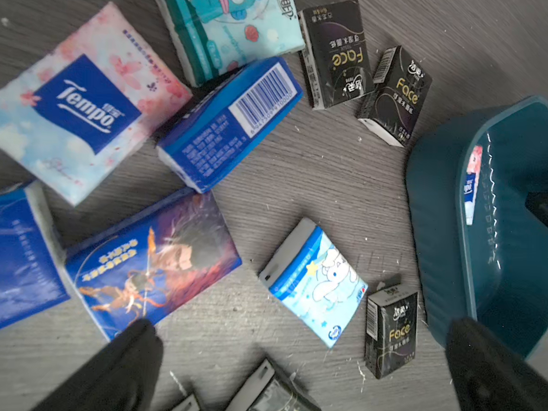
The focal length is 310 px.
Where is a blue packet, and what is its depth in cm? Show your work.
Location: (220, 132)
Edges: (177, 173), (287, 65)
Size in pixels = √((287 - 177)² + (173 - 65)²) = 154 px
Actual size ≈ 7.4 cm
Depth = focal length · actual size / size in pixels = 310 · 7.4 / 154 = 14.9 cm
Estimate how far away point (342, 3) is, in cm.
21.6
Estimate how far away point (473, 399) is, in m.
0.078
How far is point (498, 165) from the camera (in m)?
0.357
